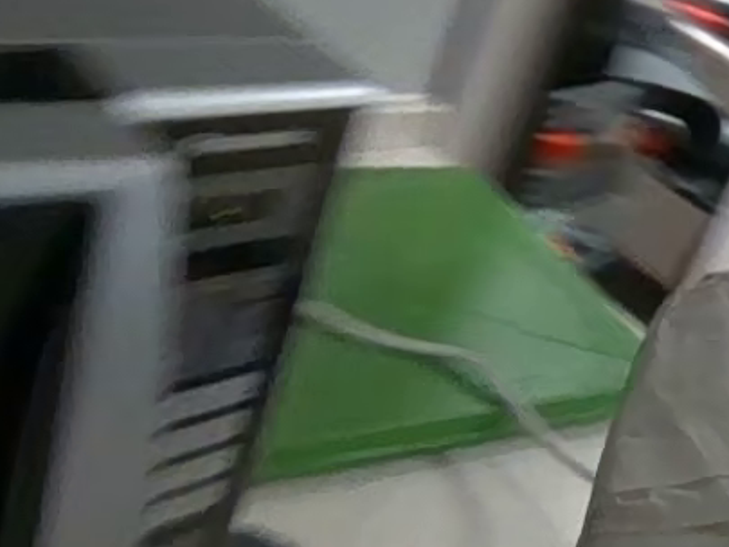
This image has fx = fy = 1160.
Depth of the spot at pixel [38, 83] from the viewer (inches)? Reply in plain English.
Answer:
The range from the camera to the spot at pixel [38, 83] is 15.5 in.
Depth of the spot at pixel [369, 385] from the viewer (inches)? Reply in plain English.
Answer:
The range from the camera to the spot at pixel [369, 385] is 29.6 in.
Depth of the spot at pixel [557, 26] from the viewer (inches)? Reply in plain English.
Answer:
The range from the camera to the spot at pixel [557, 26] is 40.8 in.
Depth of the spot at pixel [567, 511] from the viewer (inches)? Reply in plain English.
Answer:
The range from the camera to the spot at pixel [567, 511] is 28.7 in.
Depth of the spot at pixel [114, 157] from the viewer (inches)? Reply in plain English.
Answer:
The range from the camera to the spot at pixel [114, 157] is 14.4 in.
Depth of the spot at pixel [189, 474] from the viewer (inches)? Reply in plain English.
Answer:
The range from the camera to the spot at pixel [189, 474] is 18.8 in.
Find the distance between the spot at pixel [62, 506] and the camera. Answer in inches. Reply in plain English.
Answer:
The distance from the camera to the spot at pixel [62, 506] is 15.8 in.
